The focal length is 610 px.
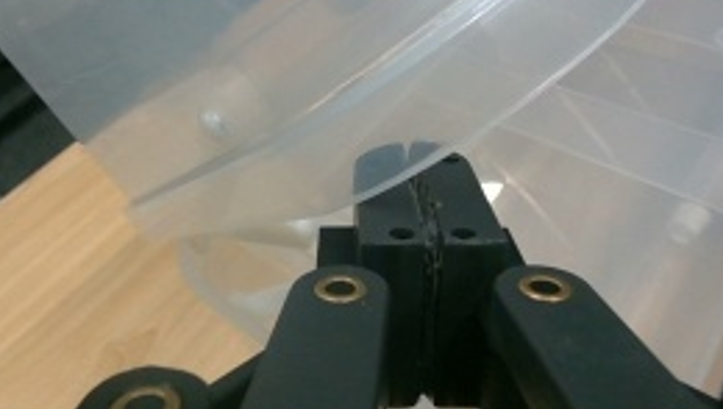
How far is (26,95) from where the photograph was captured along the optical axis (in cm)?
173.4

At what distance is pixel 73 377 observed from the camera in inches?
12.13

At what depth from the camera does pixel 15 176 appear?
59.01 inches

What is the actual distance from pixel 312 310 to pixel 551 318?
29 mm

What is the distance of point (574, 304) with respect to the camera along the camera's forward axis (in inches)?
2.92

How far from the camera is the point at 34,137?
159.6cm

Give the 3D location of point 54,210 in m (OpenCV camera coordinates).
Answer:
(-0.202, 0.004, 0.394)

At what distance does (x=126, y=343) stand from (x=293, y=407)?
0.288 meters

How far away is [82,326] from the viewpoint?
0.328 m

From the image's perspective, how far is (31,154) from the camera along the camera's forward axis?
1.550 metres

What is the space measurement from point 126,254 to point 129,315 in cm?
4.5

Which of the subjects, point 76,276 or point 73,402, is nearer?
point 73,402

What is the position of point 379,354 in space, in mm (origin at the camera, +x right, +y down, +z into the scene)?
(2, 16, 66)

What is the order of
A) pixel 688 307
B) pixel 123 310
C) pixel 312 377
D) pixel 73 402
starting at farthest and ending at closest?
1. pixel 123 310
2. pixel 73 402
3. pixel 688 307
4. pixel 312 377

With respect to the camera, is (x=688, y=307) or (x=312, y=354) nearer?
(x=312, y=354)

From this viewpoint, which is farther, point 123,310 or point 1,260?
point 1,260

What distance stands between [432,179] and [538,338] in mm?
48

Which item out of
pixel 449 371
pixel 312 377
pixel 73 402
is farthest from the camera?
pixel 73 402

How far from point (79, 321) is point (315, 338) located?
307 millimetres

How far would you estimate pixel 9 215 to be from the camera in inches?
15.74

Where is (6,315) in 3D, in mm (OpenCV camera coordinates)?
(-203, 64, 343)

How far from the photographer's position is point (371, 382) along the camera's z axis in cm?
6.2

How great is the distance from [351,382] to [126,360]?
282 millimetres
